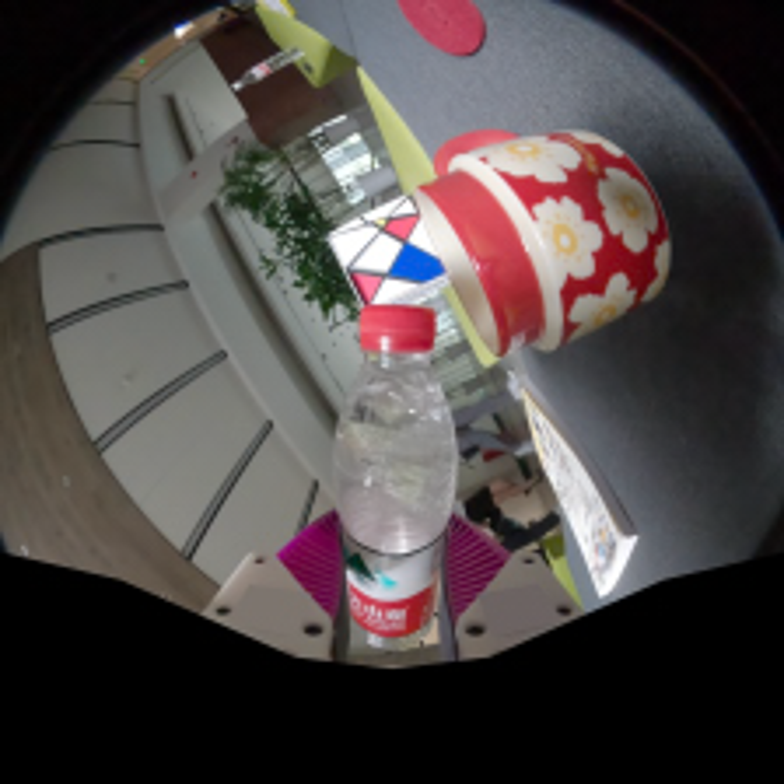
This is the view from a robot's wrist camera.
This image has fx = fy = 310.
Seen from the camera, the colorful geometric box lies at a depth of 23.8 inches.
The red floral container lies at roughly 2.9 inches from the camera.
